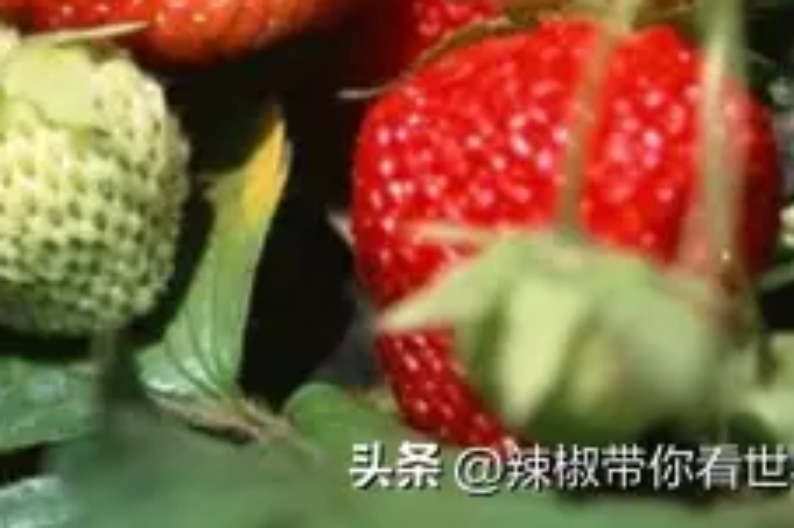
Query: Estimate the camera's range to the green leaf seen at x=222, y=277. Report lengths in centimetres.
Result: 37.8 centimetres or so.
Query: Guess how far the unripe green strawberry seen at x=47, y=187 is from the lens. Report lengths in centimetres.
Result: The unripe green strawberry seen at x=47, y=187 sits about 36.1 centimetres away.
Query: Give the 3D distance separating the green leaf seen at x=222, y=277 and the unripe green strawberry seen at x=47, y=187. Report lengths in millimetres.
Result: Roughly 23 millimetres.
